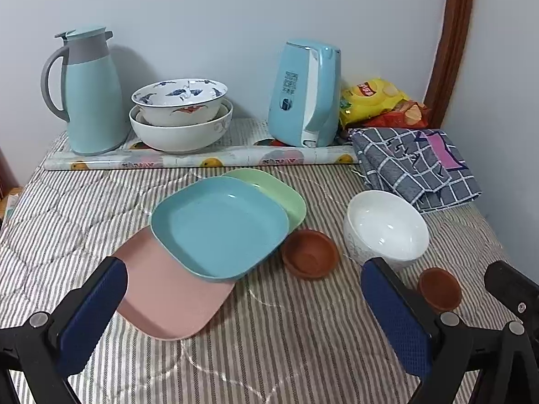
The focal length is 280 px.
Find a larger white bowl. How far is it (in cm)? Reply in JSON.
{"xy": [172, 139], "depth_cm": 44.3}
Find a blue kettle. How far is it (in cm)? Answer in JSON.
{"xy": [93, 112], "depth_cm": 45.0}
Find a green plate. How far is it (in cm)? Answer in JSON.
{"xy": [286, 194], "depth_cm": 41.2}
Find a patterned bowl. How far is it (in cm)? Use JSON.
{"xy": [189, 94], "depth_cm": 56.8}
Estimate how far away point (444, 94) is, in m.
0.616
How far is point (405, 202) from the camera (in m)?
0.355
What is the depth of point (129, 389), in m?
0.201
